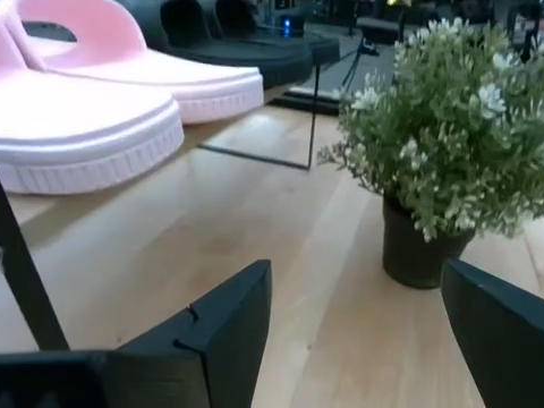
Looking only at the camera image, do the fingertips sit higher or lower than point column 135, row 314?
higher
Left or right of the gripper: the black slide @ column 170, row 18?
left
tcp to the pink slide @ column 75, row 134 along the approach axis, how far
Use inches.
approximately 1.8 in
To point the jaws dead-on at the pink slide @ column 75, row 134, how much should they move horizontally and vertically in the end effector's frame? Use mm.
left: 107 mm, up: 34 mm
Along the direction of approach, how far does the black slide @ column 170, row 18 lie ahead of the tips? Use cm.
approximately 28.2 cm
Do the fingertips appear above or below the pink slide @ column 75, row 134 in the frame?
below
